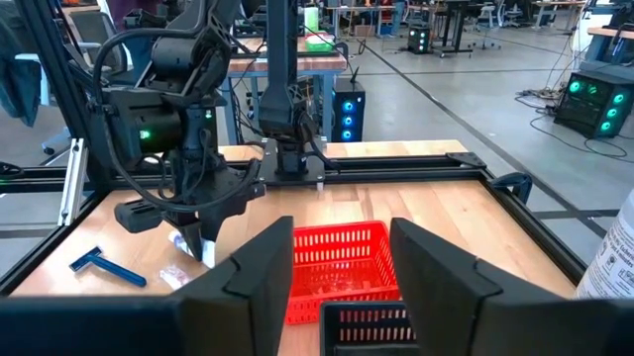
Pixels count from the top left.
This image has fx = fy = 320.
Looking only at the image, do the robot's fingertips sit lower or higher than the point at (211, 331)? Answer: The robot's fingertips are higher in the image.
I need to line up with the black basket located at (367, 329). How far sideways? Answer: Should be 1.6in right.
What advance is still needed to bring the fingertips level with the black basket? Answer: 6.1in.
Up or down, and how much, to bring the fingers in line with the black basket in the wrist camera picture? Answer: Looks like 8.1in down.
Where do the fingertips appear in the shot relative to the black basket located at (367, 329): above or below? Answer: The fingertips appear above the black basket located at (367, 329) in the shot.
